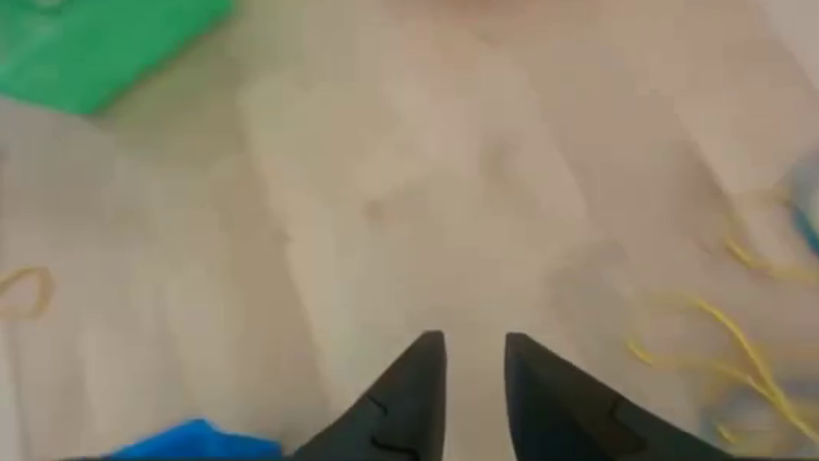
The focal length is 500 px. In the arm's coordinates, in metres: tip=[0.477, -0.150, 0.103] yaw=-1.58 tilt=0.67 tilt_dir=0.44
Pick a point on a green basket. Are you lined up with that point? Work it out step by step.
Green basket: pixel (58, 46)
Spot straight below the gripper: (537, 366)
Offset right in the image ≈ -0.230 m
Offset up in the image ≈ 0.164 m
Image right, in the arm's axes = (cos(yaw), sin(yaw)) = (cos(-1.58), sin(-1.58)) = (-0.009, -1.000)
Image up, in the arm's axes = (-sin(yaw), cos(yaw)) = (1.000, -0.009)
Move = offset right × image right + offset up × image up = -0.230 × (-0.009, -1.000) + 0.164 × (1.000, -0.009) = (0.166, 0.229) m
Goal = tip + move = (0.477, -0.150) + (0.166, 0.229) = (0.643, 0.079) m
Length of the move = √(0.166² + 0.229²) = 0.283 m
Lined up (within 0.02 m)? 0.283 ≥ 0.02, so no
